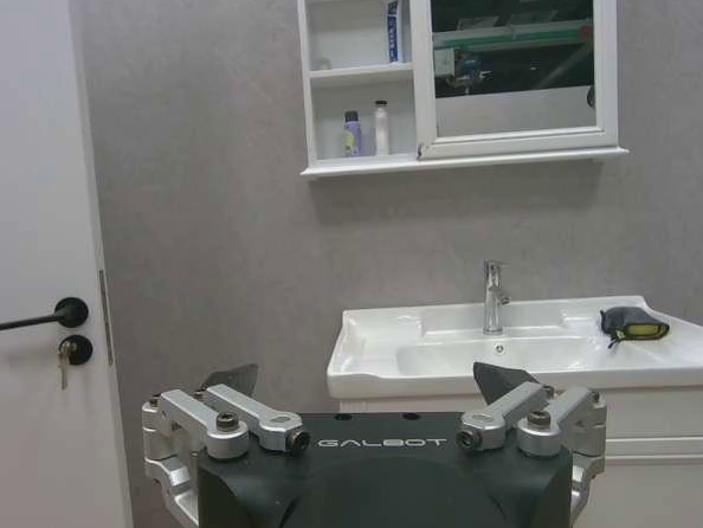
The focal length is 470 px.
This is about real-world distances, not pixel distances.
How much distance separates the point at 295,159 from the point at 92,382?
0.769 meters

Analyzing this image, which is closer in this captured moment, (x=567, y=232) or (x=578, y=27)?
(x=578, y=27)

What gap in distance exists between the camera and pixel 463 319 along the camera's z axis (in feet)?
4.166

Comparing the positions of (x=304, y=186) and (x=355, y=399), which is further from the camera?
(x=304, y=186)

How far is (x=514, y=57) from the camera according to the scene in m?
1.155

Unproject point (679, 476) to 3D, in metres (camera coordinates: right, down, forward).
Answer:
(0.602, 0.390, 0.857)

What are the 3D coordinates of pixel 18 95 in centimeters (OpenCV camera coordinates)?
(-53.5, -27.1, 73.1)

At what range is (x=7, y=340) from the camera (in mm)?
758

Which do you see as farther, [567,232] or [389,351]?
[567,232]

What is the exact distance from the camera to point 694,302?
1.259m

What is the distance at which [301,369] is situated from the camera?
134.2 centimetres

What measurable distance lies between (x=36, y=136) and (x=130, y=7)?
2.486 feet

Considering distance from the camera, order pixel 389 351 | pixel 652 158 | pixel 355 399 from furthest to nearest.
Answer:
pixel 652 158 → pixel 389 351 → pixel 355 399

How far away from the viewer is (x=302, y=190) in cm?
129.5

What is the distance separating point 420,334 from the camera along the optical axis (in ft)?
4.082

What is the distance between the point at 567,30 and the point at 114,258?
1349 mm

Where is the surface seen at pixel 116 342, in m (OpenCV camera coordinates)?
(-0.698, 0.234, 1.363)

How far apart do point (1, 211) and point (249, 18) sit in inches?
32.97

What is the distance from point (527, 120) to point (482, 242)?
0.330 meters

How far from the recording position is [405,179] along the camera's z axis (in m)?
1.275

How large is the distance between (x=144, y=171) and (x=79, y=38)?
60.9cm

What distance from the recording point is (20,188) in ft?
2.431

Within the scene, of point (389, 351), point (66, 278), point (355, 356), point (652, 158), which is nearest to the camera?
point (66, 278)
